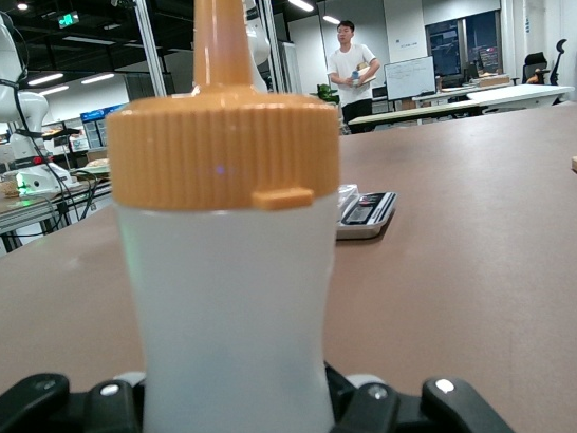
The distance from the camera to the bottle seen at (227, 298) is 7.3 cm.
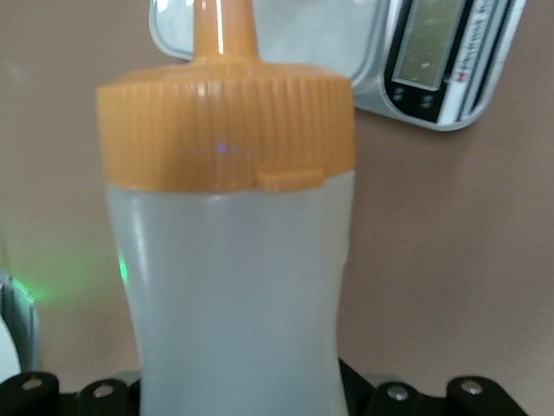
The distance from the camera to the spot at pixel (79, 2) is 35.2 cm.
